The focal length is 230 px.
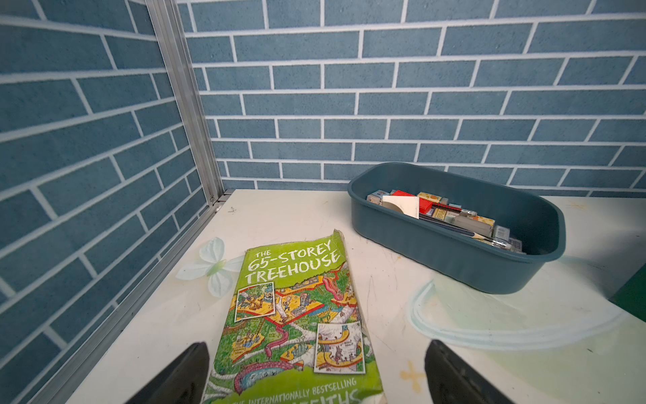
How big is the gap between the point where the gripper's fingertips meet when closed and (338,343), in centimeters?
12.0

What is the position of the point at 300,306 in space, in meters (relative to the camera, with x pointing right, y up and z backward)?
(-0.015, -0.085, -0.230)

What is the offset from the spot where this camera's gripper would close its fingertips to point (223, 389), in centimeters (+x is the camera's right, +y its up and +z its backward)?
(-7.2, -7.5, -8.0)

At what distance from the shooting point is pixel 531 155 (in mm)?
423

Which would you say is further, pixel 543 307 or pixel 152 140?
pixel 152 140

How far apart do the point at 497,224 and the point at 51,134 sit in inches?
23.43

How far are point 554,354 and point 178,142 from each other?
22.87 inches

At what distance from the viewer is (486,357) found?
201mm

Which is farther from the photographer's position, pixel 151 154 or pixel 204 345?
pixel 151 154

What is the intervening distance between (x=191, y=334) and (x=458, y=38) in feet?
1.668

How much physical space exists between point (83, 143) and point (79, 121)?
2.6cm

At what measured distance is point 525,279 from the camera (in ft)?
0.758

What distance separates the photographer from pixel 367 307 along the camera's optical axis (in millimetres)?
244

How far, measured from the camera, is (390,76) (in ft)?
1.207

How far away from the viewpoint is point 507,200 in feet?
1.082

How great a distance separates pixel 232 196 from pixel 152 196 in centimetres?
13.6

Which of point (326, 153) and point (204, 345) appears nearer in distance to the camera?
point (204, 345)

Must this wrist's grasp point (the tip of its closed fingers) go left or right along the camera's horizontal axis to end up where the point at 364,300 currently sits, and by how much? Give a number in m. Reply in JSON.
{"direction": "right", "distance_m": 0.054}

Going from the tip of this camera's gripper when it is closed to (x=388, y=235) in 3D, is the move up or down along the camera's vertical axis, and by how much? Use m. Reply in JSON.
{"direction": "up", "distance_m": 0.027}

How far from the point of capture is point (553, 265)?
0.292 metres

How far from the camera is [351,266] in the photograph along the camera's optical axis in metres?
0.295

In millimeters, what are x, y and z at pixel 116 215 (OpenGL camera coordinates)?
(-292, 2, -332)

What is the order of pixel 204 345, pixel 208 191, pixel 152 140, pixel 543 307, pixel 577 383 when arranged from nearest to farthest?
pixel 204 345
pixel 577 383
pixel 543 307
pixel 152 140
pixel 208 191

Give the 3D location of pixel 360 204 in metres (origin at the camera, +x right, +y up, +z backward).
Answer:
(0.064, 0.016, -0.324)

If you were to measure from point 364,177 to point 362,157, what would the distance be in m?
0.064

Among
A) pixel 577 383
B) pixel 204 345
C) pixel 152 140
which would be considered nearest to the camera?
pixel 204 345

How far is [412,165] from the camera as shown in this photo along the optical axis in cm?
41.2
